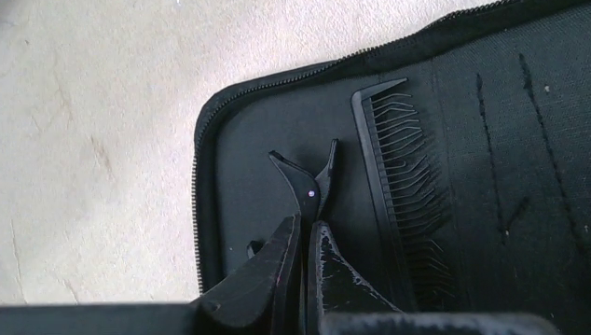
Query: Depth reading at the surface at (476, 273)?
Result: 12.6 cm
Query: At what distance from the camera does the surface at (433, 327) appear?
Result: 3.2 cm
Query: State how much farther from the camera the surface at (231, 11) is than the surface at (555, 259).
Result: 7.3 cm
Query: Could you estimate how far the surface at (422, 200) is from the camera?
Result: 13.7 cm
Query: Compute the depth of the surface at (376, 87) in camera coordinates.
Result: 14.5 cm
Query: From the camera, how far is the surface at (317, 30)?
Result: 16.5 cm
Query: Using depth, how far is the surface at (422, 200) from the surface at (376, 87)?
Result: 4.4 cm
